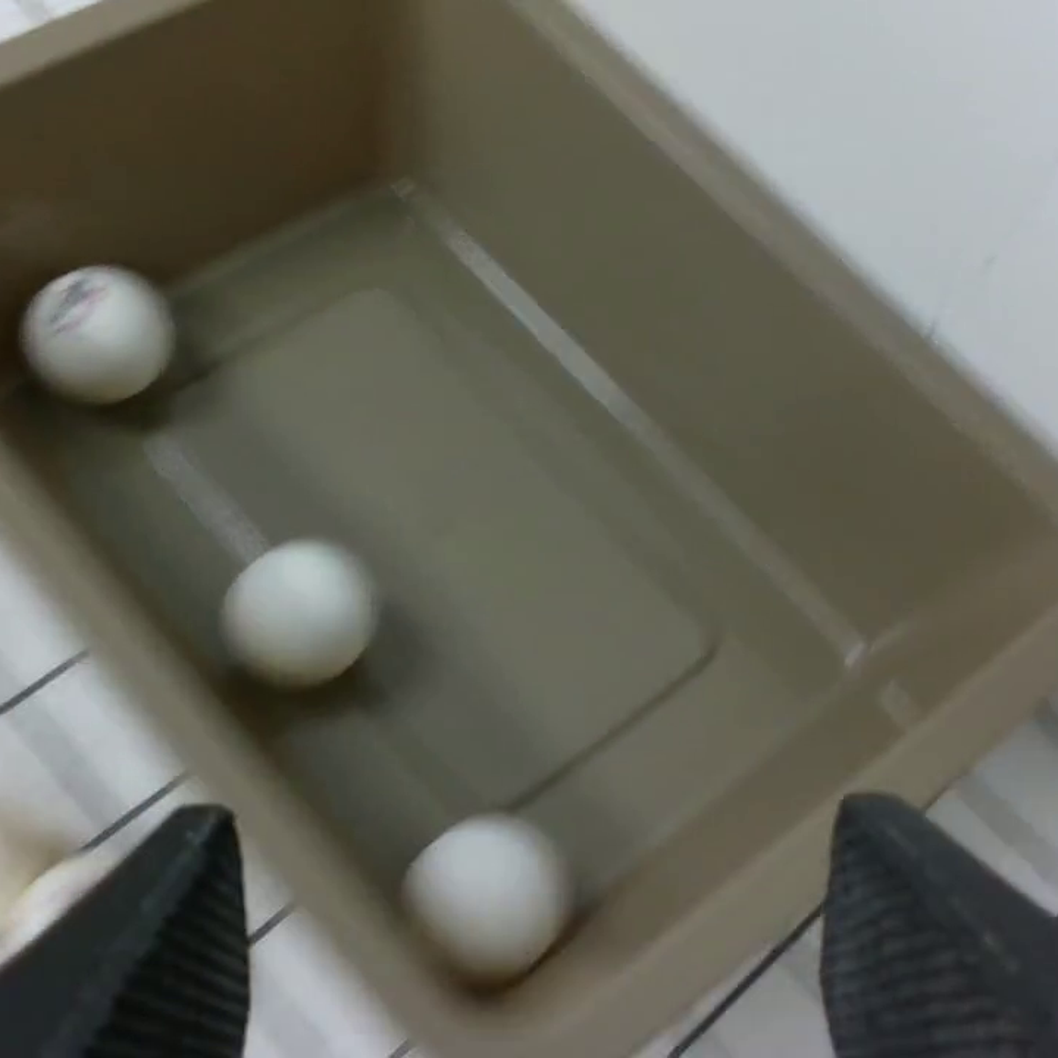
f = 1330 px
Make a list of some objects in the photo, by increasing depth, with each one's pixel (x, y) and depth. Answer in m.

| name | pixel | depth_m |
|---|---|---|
| white ball | [492, 894] | 0.330 |
| white ball | [301, 613] | 0.360 |
| white ball | [97, 334] | 0.389 |

